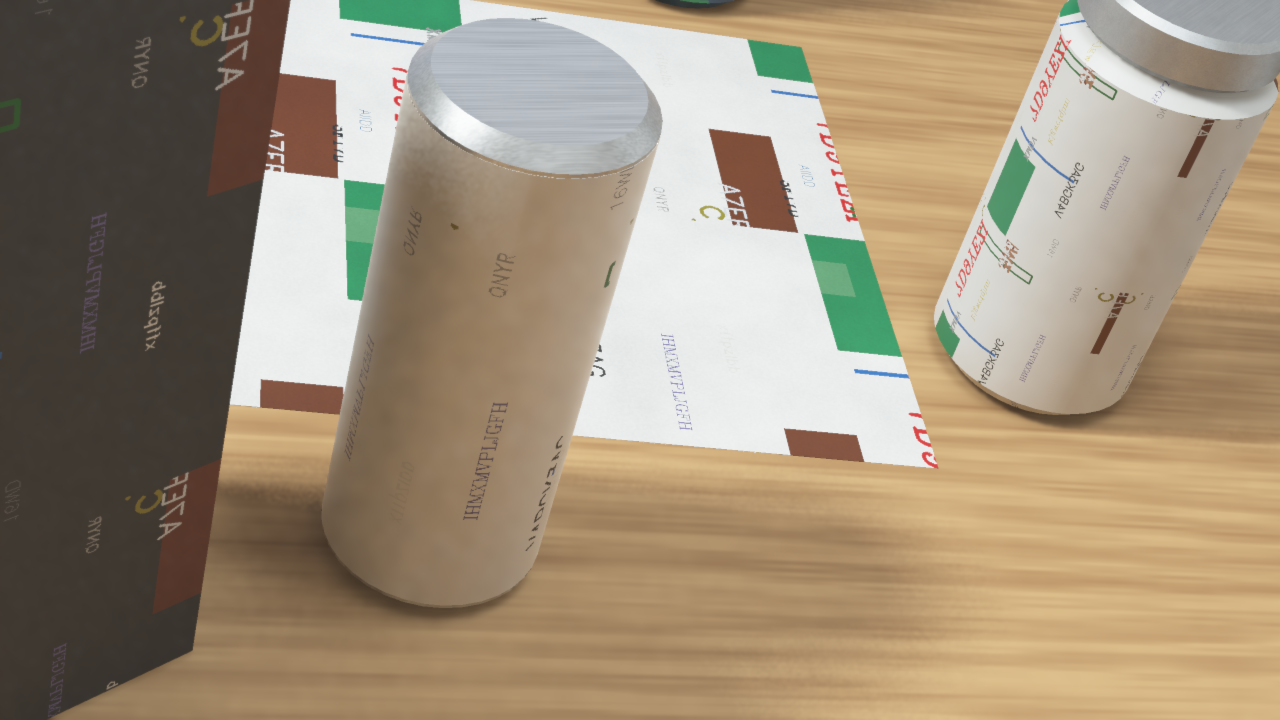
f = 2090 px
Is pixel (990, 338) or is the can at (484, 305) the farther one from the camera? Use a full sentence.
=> Of pixel (990, 338) and the can at (484, 305), the more distant from the viewpoint is pixel (990, 338).
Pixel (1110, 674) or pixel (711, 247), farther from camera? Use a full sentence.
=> Of pixel (1110, 674) and pixel (711, 247), the more remote from the camera is pixel (711, 247).
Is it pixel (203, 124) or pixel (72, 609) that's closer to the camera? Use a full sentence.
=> Between pixel (72, 609) and pixel (203, 124), the nearer to the camera turns out to be pixel (203, 124).
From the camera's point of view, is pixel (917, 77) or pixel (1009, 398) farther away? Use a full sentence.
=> Of pixel (1009, 398) and pixel (917, 77), the camera is farther from pixel (917, 77).
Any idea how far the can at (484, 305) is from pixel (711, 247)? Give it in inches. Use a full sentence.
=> Measured point to point, the can at (484, 305) and pixel (711, 247) are 8.1 in apart.
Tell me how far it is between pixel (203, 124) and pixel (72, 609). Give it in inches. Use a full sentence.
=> The estimated distance from pixel (72, 609) to pixel (203, 124) is 4.6 in.
